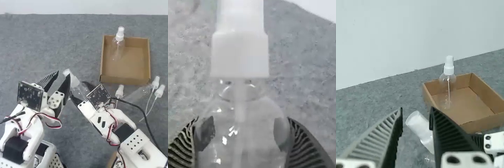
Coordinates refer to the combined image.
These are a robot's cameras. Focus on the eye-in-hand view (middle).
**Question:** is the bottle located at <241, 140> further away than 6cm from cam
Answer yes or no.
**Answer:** yes

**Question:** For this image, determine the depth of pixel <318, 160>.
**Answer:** 9.1cm, roughly.

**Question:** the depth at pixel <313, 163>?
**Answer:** Estimated at 9.1cm.

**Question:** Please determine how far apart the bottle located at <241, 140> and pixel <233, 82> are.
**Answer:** It comes to 2.7cm.

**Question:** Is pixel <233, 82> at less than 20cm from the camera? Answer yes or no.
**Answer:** yes

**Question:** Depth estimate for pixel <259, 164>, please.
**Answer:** That's 10.7cm.

